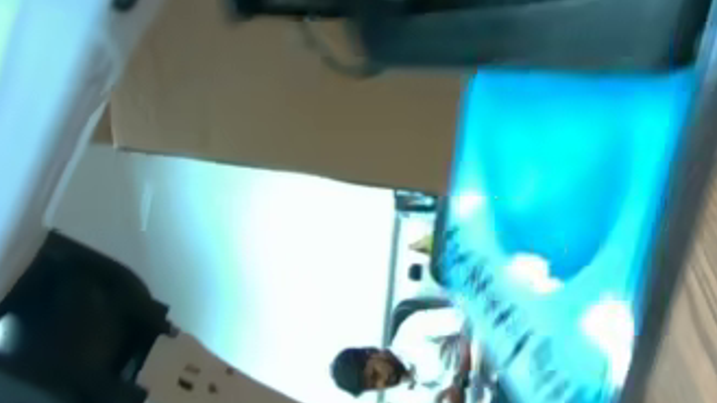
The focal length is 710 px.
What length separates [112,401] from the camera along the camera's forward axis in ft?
1.134

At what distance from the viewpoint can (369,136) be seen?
894 millimetres

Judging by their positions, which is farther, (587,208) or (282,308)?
(282,308)

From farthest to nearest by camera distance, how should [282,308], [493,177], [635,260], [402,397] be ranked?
[282,308]
[402,397]
[493,177]
[635,260]

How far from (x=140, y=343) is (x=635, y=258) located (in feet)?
1.042

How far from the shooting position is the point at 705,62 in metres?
0.083

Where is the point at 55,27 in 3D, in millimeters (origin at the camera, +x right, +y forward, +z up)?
(-96, 241, 56)

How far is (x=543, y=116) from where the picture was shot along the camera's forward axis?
0.124 metres

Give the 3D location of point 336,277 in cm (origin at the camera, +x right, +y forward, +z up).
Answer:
(-7.4, 282.1, -30.0)

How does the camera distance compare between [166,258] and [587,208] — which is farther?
[166,258]

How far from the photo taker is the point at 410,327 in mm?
2603

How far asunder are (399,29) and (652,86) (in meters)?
0.052

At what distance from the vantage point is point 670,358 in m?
0.466

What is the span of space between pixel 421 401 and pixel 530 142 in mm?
2662

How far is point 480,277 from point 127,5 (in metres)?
0.151

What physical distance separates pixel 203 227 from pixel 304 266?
0.439 meters

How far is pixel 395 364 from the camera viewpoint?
255.2 cm

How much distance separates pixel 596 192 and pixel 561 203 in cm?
1.1

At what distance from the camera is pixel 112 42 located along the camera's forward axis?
24.7cm

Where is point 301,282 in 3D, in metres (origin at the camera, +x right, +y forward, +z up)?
(-0.212, 2.864, -0.320)

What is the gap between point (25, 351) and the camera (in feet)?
1.090

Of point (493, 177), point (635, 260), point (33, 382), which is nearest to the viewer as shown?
point (635, 260)

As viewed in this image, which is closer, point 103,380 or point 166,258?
point 103,380
